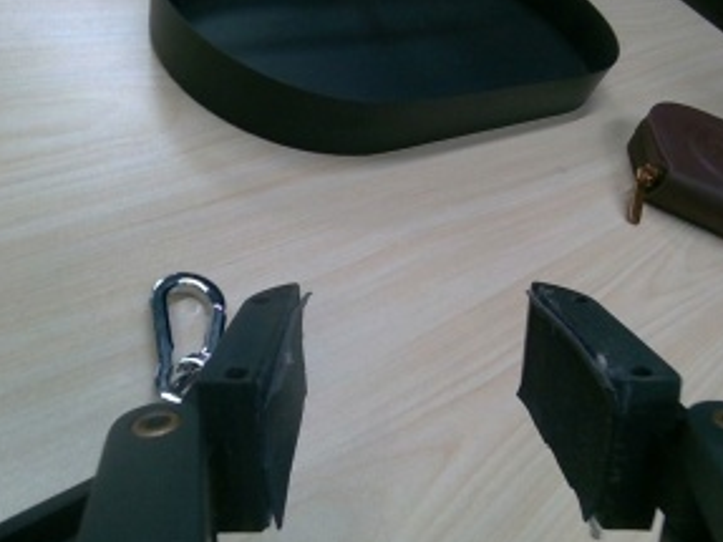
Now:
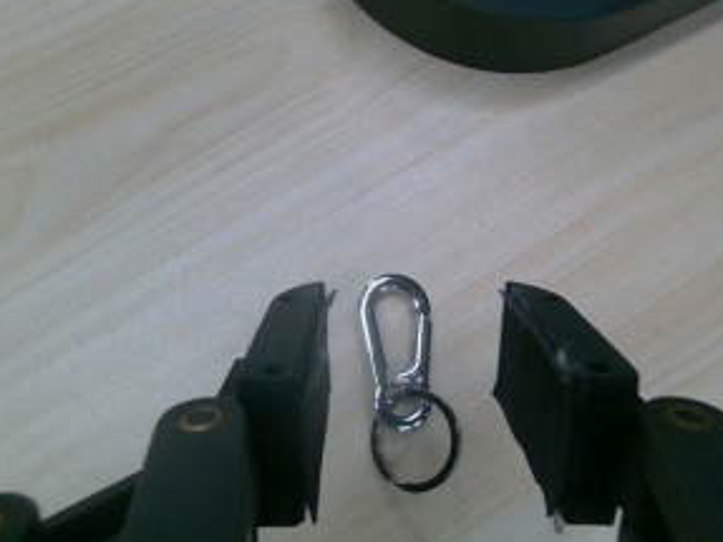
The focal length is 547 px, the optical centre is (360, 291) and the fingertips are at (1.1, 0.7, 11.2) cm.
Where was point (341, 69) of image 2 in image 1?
[160, 127]
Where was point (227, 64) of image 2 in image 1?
[51, 107]
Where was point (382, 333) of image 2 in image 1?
[173, 324]
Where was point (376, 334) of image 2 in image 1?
[166, 323]
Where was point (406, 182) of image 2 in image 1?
[212, 212]
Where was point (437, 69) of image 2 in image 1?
[247, 140]
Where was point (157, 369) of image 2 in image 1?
out of view
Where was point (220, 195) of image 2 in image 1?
[19, 198]
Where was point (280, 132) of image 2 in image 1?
[94, 160]
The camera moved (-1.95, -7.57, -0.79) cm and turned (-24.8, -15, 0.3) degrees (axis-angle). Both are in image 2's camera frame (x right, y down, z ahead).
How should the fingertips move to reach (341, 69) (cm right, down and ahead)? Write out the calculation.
Match in image 1: (160, 127)
Lens distortion: small
Corrected for the turn = (160, 127) rotated by (24.8, 15, -0.3) degrees = (281, -167)
Disparity in y = -167 - 69 = -236 px
Pixels from centre = -167 - 291 = -458 px
Depth = (focal length · move down - pixels from centre · move ahead) / disparity = (547 · (-7.57) - (-458) · (-0.79)) / (-236) = (-4140.79 - 361.82) / (-236) = -4502.61 / (-236) = 19.1 cm
Right of the camera = (x - centre x) · depth / focal length = (341 - 360) · 19.1 / 547 = -0.7 cm
Down from the camera = (y - centre y) · depth / focal length = (69 - 291) · 19.1 / 547 = -7.8 cm
From the fingertips = (right, down, depth) - fingertips = (-0.7, -7.8, 19.1) - (1.1, 0.7, 11.2) = (-1.8, -8.5, 7.9) cm
Between the fingers? no
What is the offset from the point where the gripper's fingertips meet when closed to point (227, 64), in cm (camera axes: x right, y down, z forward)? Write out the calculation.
Match in image 1: (51, 107)
Lens distortion: small
Corrected for the turn = (51, 107) rotated by (24.8, 15, -0.3) degrees = (163, -176)
Disparity in y = -176 - 64 = -240 px
Pixels from centre = -176 - 291 = -467 px
Depth = (focal length · move down - pixels from centre · move ahead) / disparity = (547 · (-7.57) - (-467) · (-0.79)) / (-240) = (-4140.79 - 368.93) / (-240) = -4509.72 / (-240) = 18.8 cm
Right of the camera = (x - centre x) · depth / focal length = (227 - 360) · 18.8 / 547 = -4.6 cm
Down from the camera = (y - centre y) · depth / focal length = (64 - 291) · 18.8 / 547 = -7.8 cm
From the fingertips = (right, down, depth) - fingertips = (-4.6, -7.8, 18.8) - (1.1, 0.7, 11.2) = (-5.7, -8.5, 7.6) cm
Between the fingers? no
